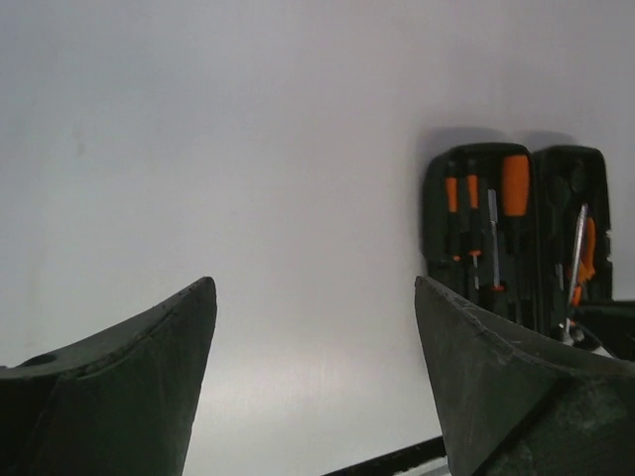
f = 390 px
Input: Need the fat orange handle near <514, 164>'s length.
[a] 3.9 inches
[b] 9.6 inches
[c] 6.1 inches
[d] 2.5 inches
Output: [d]
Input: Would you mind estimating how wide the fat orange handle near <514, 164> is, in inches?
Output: 1.1 inches
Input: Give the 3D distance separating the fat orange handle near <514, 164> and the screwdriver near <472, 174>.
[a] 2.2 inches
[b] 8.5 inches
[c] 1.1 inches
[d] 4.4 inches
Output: [a]
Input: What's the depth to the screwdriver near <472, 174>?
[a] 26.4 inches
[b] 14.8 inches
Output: [b]
